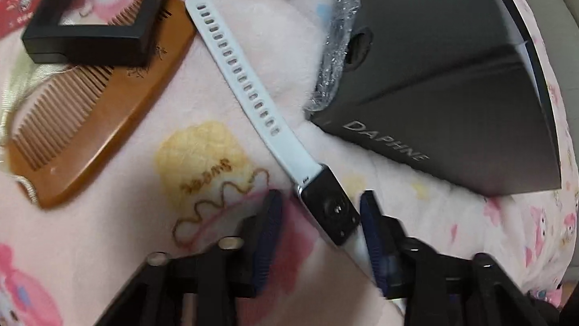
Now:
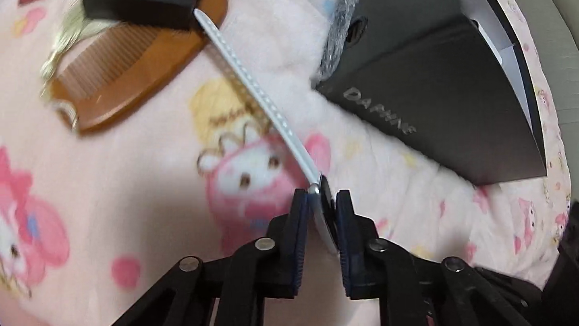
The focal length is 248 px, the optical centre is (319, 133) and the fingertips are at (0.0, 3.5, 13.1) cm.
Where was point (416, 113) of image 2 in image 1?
[429, 138]
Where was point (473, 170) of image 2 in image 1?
[486, 185]
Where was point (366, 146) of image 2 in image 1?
[371, 181]
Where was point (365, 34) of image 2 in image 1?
[370, 53]
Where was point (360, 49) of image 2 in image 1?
[363, 74]
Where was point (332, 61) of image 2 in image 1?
[329, 86]
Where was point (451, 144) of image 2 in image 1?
[465, 164]
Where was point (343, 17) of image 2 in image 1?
[341, 26]
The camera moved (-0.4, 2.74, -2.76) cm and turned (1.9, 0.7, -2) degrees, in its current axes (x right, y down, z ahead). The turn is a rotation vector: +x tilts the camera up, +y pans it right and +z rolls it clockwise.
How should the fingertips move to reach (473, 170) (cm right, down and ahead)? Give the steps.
Same point in image 1: (486, 185)
Lens distortion: too large to triangulate
Depth by eye ~ 24.0 cm
Right of the camera ~ 17.5 cm
Down from the camera ~ 4.1 cm
Offset = (right, down, depth) - fingertips = (17.5, 4.1, 24.0) - (0.0, 3.5, 13.1) = (17.5, 0.6, 10.9) cm
If I closed now, would that point be between the fingertips? no
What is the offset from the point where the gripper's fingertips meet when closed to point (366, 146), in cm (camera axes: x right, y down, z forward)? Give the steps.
Same point in image 1: (371, 181)
Lens distortion: small
With the camera's turn undone = (371, 181) rotated by (-1.9, -0.7, 2) degrees = (366, 191)
Shift in y = 191 - 146 = 45 px
Pixels from centre = 191 - 133 = 58 px
Depth = (focal length * move down - pixels from centre * move ahead) / shift = (248 * 2.74 - 58 * (-2.76)) / 45 = (679.52 - (-160.08)) / 45 = 839.6 / 45 = 18.7 cm
Right of the camera = (x - centre x) * depth / focal length = (366 - 319) * 18.7 / 248 = 3.5 cm
Down from the camera = (y - centre y) * depth / focal length = (146 - 133) * 18.7 / 248 = 1.0 cm
Offset = (right, down, depth) - fingertips = (3.5, 1.0, 18.7) - (0.0, 3.5, 13.1) = (3.5, -2.5, 5.6) cm
If I closed now, would that point be between the fingertips? no
